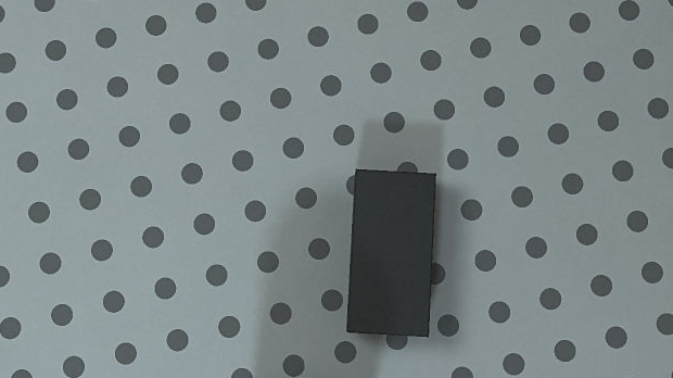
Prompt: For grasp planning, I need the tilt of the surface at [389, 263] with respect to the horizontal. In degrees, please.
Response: 0

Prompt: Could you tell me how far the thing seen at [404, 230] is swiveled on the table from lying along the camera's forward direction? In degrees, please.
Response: 2

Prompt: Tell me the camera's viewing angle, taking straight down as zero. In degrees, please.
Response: 7

